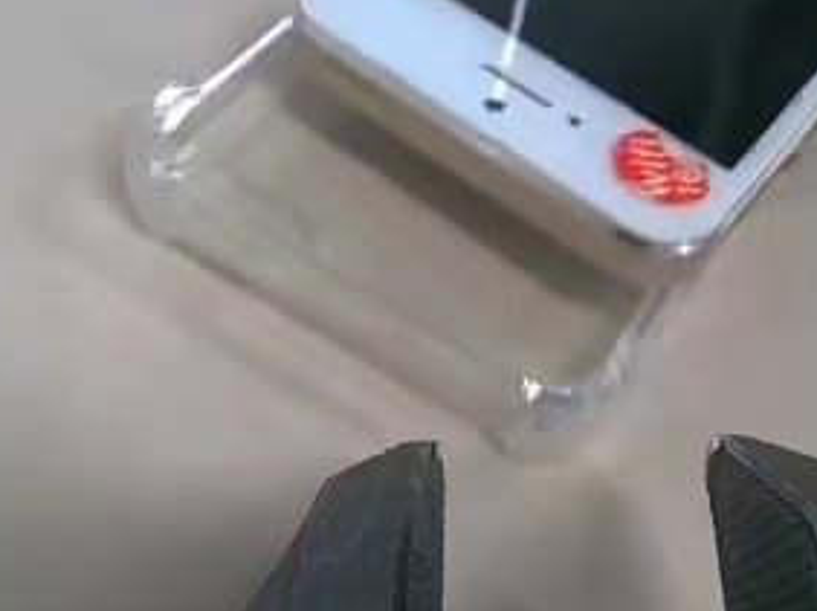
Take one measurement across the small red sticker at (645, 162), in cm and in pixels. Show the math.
Physical size ≈ 1.1 cm
Endpoints: (617, 141), (698, 201)
Size in the image = √((698 - 617)² + (201 - 141)²) = 101 px
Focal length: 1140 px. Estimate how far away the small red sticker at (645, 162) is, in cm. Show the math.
Depth = focal length · physical size / size in the image = 1140 · 1.1 / 101 = 12.4 cm
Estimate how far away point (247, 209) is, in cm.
12.2
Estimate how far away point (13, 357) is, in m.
0.11
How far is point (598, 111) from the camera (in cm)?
12.3
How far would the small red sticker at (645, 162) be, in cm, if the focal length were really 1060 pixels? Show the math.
Depth = focal length · physical size / size in the image = 1060 · 1.1 / 101 = 11.5 cm
